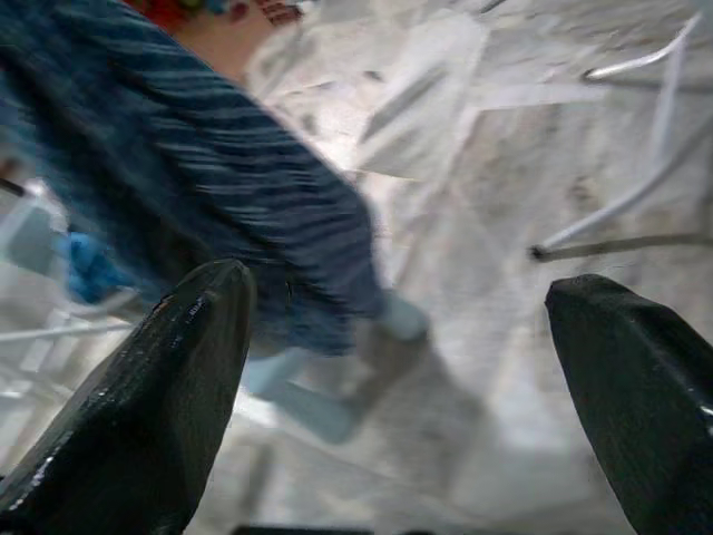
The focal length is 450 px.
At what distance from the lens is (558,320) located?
0.313ft

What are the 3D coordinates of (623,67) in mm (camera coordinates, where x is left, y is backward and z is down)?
(-559, -942, -411)

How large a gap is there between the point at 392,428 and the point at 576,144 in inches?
27.49

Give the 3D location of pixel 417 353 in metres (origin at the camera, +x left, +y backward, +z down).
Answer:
(-0.122, -0.918, 0.186)

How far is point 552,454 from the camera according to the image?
764 millimetres

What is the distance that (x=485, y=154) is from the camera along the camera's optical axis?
1.056 m

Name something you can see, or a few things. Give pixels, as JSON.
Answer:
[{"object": "blurred plaid cloth", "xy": [224, 190]}]

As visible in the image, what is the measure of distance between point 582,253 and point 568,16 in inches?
27.03

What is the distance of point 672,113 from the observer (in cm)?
87.0

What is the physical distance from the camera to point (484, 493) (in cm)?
78.2

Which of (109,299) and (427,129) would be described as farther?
(427,129)

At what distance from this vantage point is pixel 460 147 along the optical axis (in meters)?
1.104

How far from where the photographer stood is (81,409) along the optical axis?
5.6 centimetres

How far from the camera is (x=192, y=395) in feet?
0.218

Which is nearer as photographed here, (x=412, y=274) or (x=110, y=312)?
(x=110, y=312)

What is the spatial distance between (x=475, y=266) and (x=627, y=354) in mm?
888

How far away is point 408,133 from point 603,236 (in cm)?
58.3

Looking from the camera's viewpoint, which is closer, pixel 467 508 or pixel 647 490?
pixel 647 490
